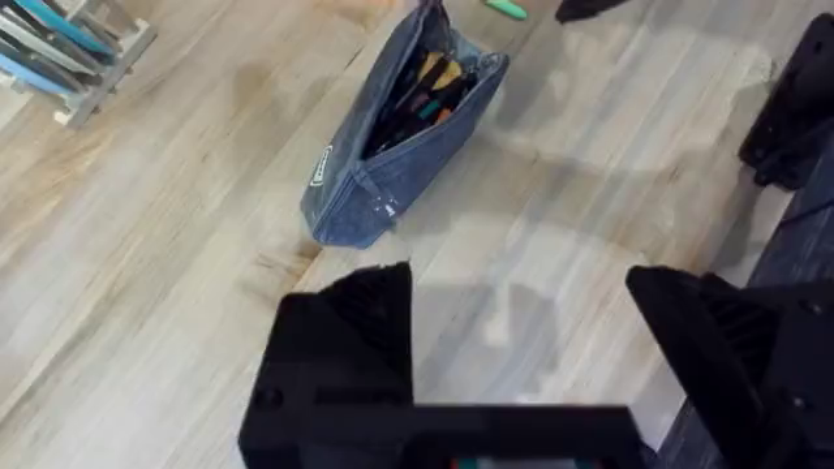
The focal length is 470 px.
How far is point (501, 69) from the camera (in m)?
0.400
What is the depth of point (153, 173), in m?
0.452
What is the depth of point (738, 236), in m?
0.471
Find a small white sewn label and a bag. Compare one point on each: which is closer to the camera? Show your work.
Small white sewn label: at (317, 181), depth ~ 41.5 cm
Bag: at (366, 186), depth ~ 36.7 cm
Comparison: 36.7 < 41.5
Answer: bag
